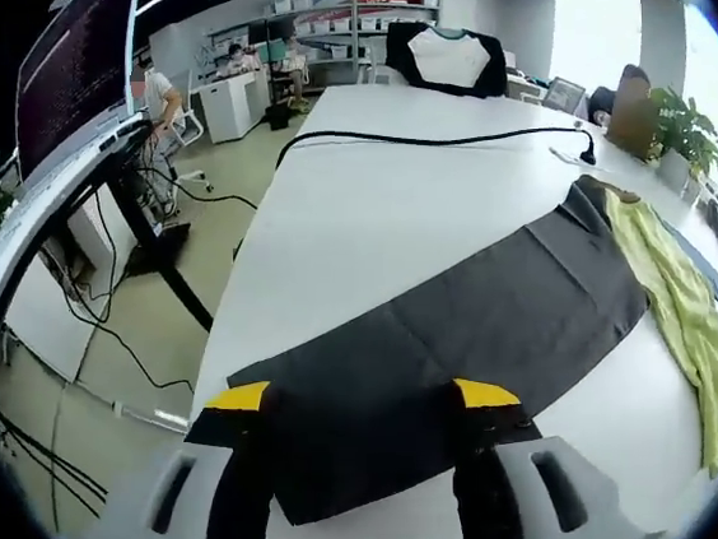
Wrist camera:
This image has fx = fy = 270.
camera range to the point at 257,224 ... 8.6 in
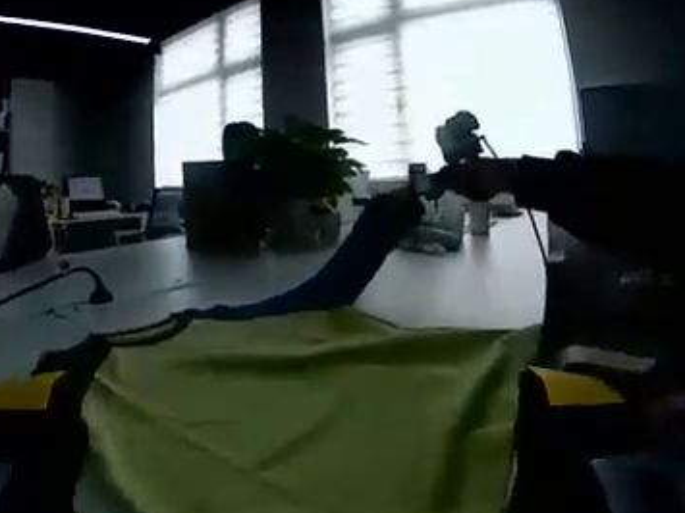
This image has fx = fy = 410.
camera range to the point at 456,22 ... 88.2 in
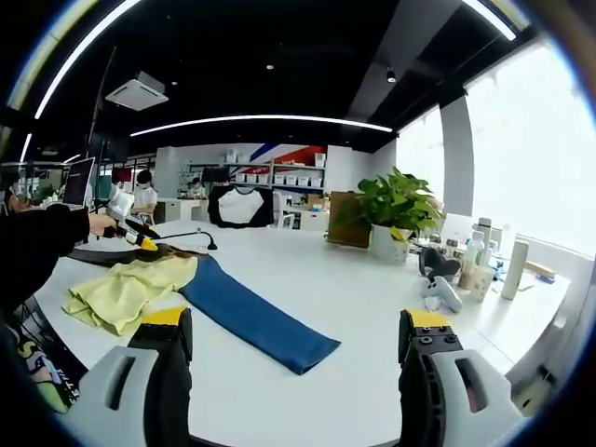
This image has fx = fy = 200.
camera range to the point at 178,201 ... 124.8 in
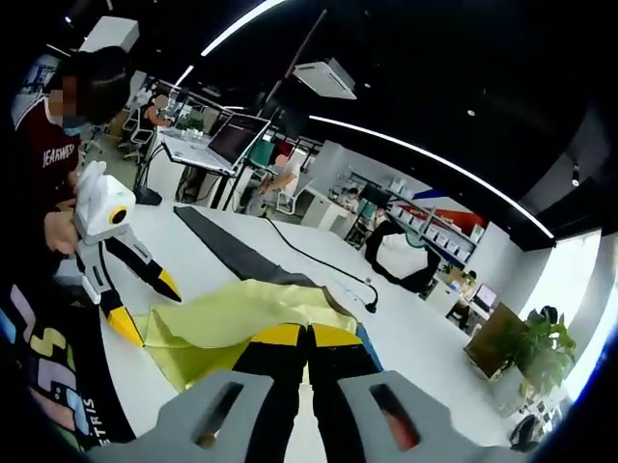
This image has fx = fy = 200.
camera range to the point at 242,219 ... 27.2 in
